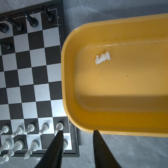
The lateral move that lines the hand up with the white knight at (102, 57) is 2.1 inches to the right.
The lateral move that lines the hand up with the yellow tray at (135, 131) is 3.6 inches to the right.
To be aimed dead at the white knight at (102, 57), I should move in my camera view up.
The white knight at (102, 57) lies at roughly 7.7 inches from the camera.
